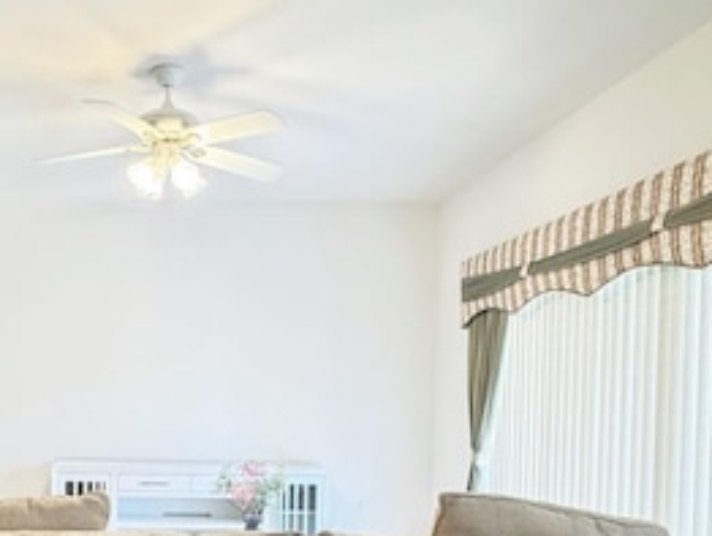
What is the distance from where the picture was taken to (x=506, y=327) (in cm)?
488

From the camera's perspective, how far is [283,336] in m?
5.69

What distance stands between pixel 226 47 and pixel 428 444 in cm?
349

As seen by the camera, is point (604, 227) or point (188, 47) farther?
point (604, 227)

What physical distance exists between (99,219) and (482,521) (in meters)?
4.07

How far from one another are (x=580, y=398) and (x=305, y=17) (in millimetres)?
2245

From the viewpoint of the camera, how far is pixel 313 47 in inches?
129

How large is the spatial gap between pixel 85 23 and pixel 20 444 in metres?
3.34

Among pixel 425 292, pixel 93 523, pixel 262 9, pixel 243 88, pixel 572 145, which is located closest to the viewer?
pixel 93 523

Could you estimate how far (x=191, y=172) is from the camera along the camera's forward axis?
3.33m

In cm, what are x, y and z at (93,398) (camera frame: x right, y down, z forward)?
(-182, 89, 532)

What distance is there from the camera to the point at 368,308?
19.2ft

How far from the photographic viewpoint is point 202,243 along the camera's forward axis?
5663 mm

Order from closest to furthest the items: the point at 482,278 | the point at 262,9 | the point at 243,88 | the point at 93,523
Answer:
the point at 93,523, the point at 262,9, the point at 243,88, the point at 482,278

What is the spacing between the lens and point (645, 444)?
11.9 feet

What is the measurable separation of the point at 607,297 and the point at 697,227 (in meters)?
0.88

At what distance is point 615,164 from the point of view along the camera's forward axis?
12.8 ft

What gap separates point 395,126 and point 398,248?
1.75 metres

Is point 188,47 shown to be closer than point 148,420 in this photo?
Yes

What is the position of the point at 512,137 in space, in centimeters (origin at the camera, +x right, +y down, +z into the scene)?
(73, -62, 461)

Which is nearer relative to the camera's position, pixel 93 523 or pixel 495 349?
pixel 93 523

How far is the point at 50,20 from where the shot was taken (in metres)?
2.87

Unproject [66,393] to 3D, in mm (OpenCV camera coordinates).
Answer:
(-2009, 850, 5285)
